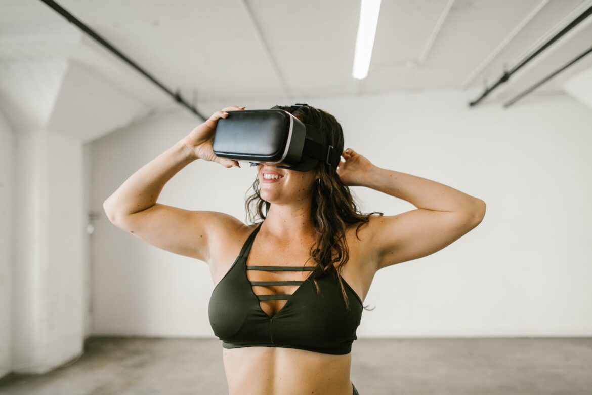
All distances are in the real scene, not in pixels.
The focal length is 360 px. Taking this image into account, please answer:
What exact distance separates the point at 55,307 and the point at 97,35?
105 inches

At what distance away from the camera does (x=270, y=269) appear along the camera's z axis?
112 cm

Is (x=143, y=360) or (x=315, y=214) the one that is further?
(x=143, y=360)

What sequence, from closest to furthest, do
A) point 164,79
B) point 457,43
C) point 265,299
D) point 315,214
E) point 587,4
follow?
point 265,299, point 315,214, point 587,4, point 457,43, point 164,79

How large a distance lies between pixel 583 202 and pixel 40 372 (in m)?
6.16

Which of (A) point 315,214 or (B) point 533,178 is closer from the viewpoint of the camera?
(A) point 315,214

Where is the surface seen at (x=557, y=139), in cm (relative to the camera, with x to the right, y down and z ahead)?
(316, -70, 438)

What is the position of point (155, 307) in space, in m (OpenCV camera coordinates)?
(-1.82, 1.41, 4.68)

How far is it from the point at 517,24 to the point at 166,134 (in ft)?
13.2

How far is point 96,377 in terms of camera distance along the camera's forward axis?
3.43 m

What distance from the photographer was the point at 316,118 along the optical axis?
1.13m

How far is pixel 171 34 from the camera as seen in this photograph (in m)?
2.99

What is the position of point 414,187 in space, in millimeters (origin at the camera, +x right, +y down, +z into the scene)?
(386, -34, 1184)

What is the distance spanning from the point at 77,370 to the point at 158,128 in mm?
2913

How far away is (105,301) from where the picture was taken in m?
4.76

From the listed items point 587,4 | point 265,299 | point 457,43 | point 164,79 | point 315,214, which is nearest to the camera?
point 265,299

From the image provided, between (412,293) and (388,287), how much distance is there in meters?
0.29

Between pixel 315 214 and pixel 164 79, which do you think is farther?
pixel 164 79

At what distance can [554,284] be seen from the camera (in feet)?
14.2

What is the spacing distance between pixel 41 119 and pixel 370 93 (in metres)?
3.61

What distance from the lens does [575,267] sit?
4.30m

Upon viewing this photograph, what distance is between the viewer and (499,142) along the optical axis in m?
4.42

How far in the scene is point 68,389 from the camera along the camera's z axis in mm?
3178
